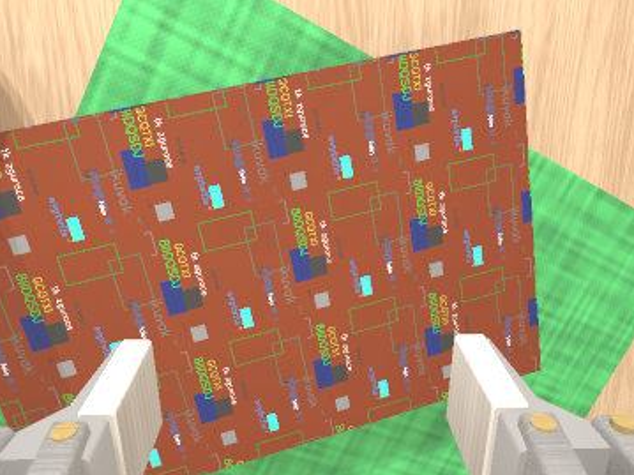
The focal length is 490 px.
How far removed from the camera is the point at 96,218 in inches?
7.06

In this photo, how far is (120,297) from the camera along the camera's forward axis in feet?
0.622

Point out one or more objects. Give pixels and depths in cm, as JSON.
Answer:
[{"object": "book", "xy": [249, 248], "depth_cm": 19.6}]

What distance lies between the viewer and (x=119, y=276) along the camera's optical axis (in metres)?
0.187

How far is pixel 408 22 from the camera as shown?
20.4cm

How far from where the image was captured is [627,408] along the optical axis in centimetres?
29.4

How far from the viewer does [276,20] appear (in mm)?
192

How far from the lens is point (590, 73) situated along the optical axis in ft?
0.751

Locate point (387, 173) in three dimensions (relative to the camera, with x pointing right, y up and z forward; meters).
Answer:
(0.029, 0.026, 0.200)

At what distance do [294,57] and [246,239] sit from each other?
76 mm

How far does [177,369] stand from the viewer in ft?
0.666

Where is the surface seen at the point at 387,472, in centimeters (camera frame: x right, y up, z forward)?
(3.7, -12.5, 26.7)

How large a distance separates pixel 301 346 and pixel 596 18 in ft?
0.647

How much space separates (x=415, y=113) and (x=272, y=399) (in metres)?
0.135
